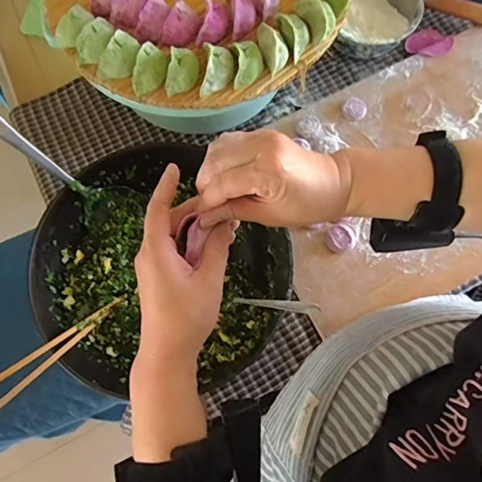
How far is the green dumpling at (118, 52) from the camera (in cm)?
51.7
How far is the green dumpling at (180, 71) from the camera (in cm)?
50.9
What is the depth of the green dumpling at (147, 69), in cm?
51.1
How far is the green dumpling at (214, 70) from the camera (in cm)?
50.5
